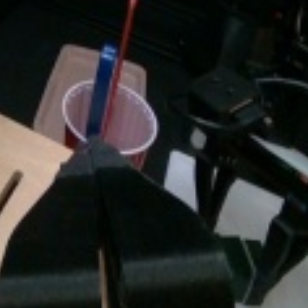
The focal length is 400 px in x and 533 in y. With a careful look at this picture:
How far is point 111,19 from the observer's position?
0.779 metres

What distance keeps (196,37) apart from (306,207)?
0.431 m

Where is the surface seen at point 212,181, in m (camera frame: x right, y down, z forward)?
(0.056, 0.019, 0.419)

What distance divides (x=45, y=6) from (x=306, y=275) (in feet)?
1.832

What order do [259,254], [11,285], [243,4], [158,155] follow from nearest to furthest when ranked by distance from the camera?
[11,285] < [259,254] < [158,155] < [243,4]

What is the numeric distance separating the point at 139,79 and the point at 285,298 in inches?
12.76

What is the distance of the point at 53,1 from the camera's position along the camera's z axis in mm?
756

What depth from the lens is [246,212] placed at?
53.0 cm

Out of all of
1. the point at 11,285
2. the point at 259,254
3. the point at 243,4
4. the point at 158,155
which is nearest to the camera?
the point at 11,285

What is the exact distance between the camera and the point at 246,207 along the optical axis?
53.5cm

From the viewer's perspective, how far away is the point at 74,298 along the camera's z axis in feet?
0.220

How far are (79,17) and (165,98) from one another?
231mm

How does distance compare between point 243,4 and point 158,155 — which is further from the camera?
point 243,4

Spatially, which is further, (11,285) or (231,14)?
(231,14)

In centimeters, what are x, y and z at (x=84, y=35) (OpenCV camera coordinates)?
(-12.8, -16.5, 72.8)

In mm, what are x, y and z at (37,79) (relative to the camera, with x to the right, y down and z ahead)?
(-179, -85, 598)

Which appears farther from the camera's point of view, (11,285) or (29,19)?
(29,19)

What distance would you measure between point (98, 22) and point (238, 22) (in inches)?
10.14

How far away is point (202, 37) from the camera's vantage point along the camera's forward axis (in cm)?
76.0

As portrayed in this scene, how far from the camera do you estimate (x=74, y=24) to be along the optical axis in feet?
2.431

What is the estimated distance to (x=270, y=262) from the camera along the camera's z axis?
0.403 m

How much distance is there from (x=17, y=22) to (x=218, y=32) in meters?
0.360

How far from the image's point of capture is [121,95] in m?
0.434
